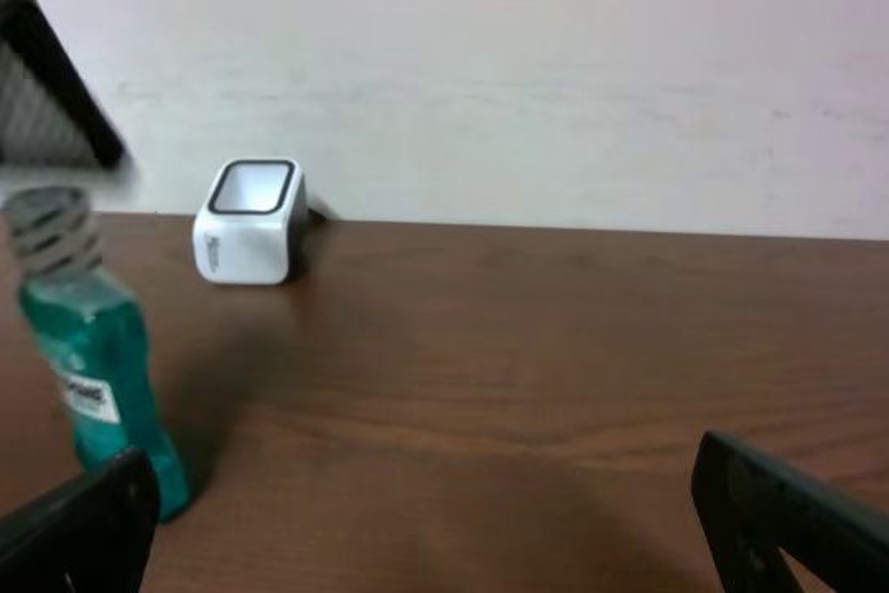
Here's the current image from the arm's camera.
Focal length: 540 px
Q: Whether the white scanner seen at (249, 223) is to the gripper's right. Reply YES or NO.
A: NO
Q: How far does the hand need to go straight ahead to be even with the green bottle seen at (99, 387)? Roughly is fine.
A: About 12 centimeters.
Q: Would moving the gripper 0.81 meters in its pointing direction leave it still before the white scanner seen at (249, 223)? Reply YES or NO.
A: NO
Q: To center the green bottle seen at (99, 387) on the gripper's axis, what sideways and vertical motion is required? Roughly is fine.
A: To line the gripper up with the green bottle seen at (99, 387) in its own frame, it should move 14 centimeters left and 6 centimeters down.
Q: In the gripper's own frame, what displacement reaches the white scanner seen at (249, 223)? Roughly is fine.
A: It's 15 centimeters left, 7 centimeters down and 38 centimeters forward.
